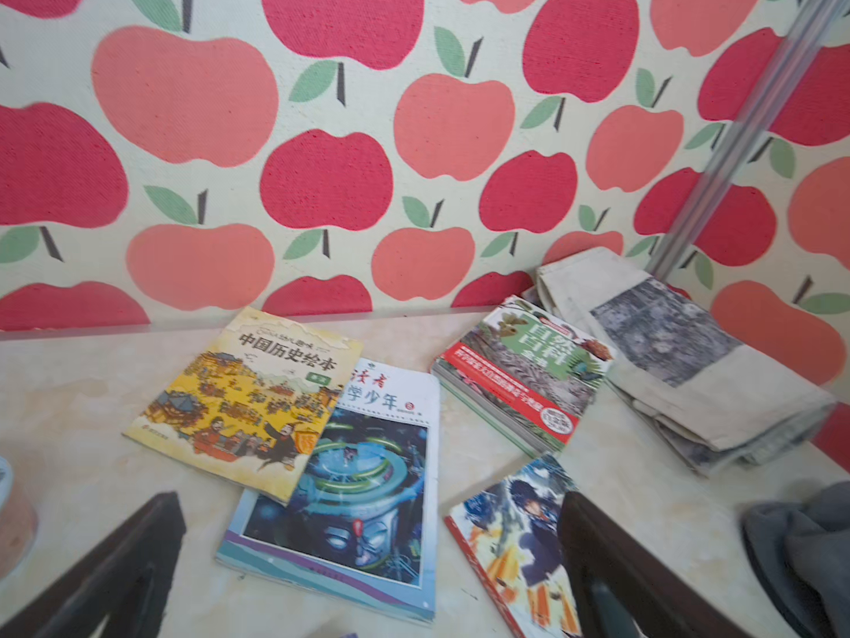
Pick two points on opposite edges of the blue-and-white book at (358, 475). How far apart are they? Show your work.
Actual size ≈ 24.8 cm
Opposite edges: (323, 592), (392, 366)
Size in pixels = sqrt((392 - 323)^2 + (592 - 366)^2) = 236 px
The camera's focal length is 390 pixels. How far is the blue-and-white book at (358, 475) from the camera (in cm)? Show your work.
Distance from the camera = focal length * actual size / size in pixels = 390 * 24.8 / 236 = 41.0 cm
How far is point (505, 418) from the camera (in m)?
0.473
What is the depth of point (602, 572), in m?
0.078
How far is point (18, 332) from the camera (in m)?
0.504
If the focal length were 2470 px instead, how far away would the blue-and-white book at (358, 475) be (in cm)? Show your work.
Distance from the camera = focal length * actual size / size in pixels = 2470 * 24.8 / 236 = 259.6 cm
